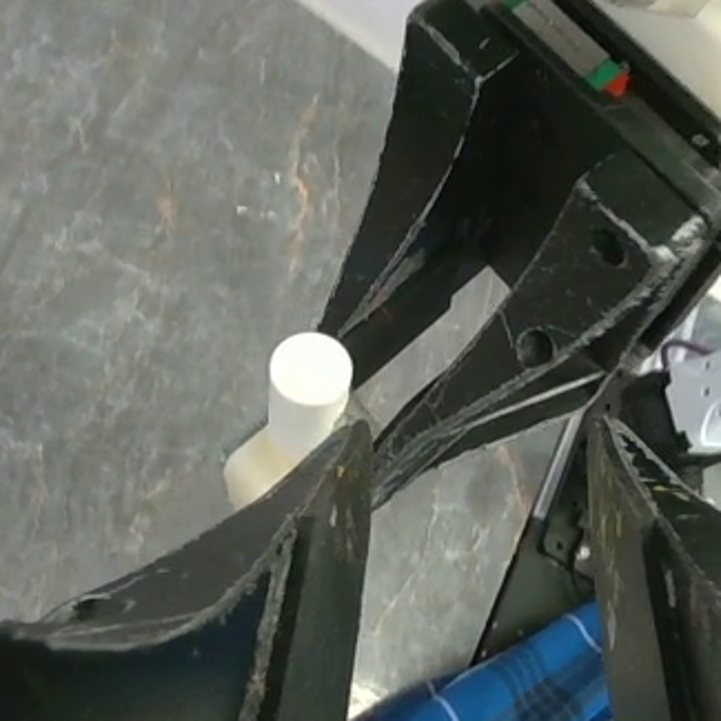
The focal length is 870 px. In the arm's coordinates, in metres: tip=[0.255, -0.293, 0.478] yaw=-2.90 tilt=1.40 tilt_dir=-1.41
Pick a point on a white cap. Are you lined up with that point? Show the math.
White cap: at (311, 382)
Where the gripper would land if lowered vertically: (146, 699)
Offset right in the image ≈ -0.024 m, after correcting for the viewing angle (in raw pixels, the point is right of the landing spot)
Offset up in the image ≈ 0.014 m
Image right, in the arm's axes = (cos(yaw), sin(yaw)) = (cos(-2.90), sin(-2.90)) = (-0.971, -0.239)
Image up, in the arm's axes = (-sin(yaw), cos(yaw)) = (0.239, -0.971)
Move = offset right × image right + offset up × image up = -0.024 × (-0.971, -0.239) + 0.014 × (0.239, -0.971) = (0.027, -0.008) m
Target = tip + move = (0.255, -0.293) + (0.027, -0.008) = (0.282, -0.301) m
Distance to move = √(0.027² + (-0.008)²) = 0.028 m
Lined up (within 0.02 m)? 0.028 ≥ 0.02, so no
